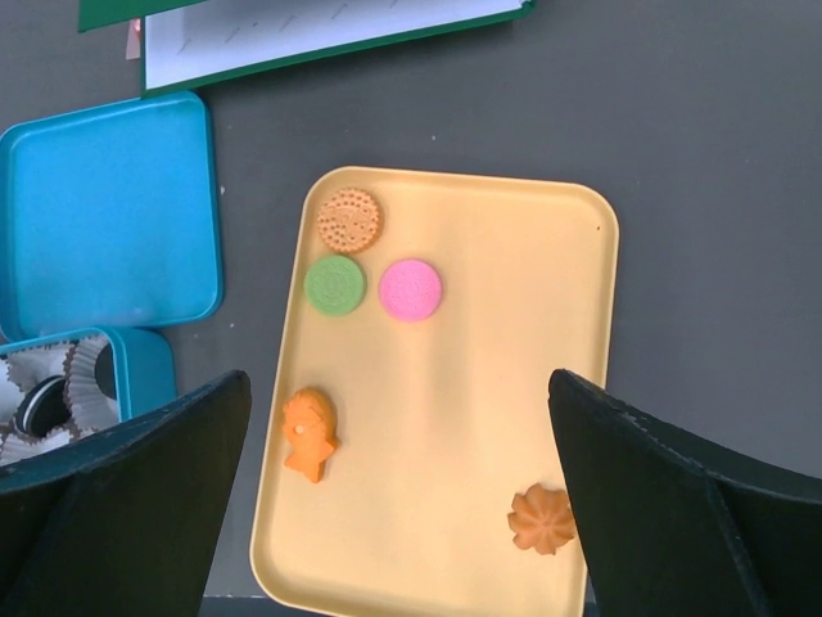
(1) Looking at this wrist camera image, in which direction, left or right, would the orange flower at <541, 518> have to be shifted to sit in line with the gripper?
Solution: left
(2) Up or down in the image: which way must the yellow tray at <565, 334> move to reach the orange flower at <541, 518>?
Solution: down
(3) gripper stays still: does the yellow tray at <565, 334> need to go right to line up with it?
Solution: No
